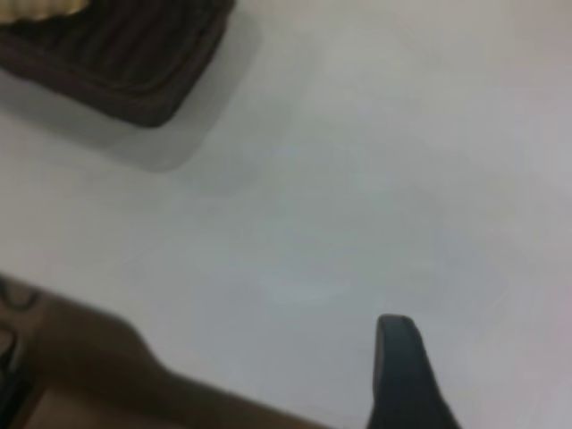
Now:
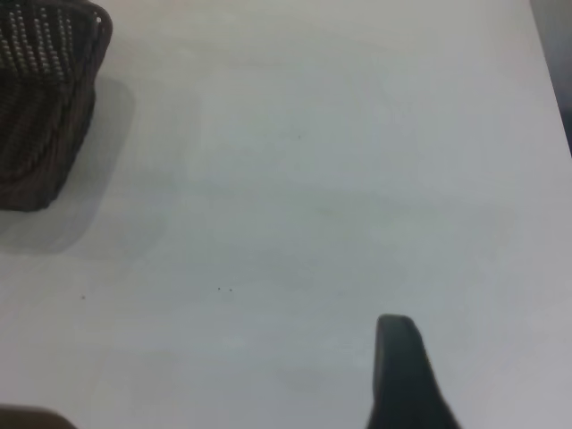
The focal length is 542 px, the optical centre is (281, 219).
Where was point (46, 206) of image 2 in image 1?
[159, 126]
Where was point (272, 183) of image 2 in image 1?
[378, 152]
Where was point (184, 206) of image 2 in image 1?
[287, 155]
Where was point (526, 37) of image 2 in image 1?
out of view
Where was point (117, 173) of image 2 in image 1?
[230, 109]
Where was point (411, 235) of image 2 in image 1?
[512, 239]
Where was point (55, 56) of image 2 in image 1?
out of view
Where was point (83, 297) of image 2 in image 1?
[175, 220]
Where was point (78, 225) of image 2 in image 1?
[184, 151]
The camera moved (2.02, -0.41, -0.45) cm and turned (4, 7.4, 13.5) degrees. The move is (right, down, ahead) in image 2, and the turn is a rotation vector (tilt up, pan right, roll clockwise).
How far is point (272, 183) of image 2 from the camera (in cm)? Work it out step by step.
In image 1: (378, 152)
Lens distortion: small
With the camera's turn undone = (378, 152) rotated by (-4, -7.4, -13.5) degrees = (294, 178)
Disparity in x = 294 − 272 = 22 px
Pixels from centre = 294 − 281 = 13 px
Depth = (focal length × move right − pixels from centre × move ahead) ÷ disparity = (542 × 2.02 − 13 × (-0.45)) ÷ 22 = (1094.84 − (-5.85)) ÷ 22 = 1100.69 ÷ 22 = 50.0 cm
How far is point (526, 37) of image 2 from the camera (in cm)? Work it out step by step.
In image 1: out of view, so can't triangulate
Depth ≈ 63.9 cm
